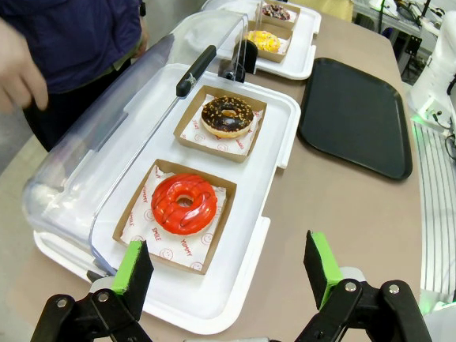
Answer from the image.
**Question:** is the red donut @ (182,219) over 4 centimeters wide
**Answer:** Yes

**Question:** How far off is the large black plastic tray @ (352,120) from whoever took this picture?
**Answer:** Around 56.4 centimeters

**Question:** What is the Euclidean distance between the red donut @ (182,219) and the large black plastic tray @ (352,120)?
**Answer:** Around 43.1 centimeters

